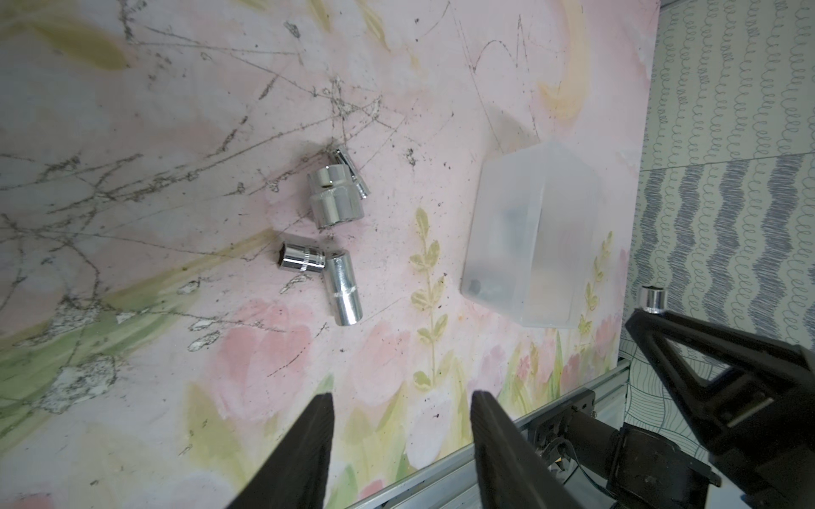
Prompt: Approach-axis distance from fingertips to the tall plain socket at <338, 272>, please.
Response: 9.8 centimeters

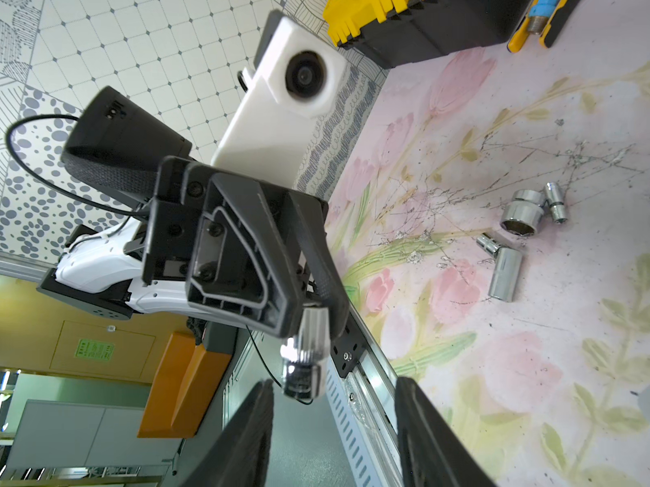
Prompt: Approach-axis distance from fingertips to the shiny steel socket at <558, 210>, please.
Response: 16.6 centimeters

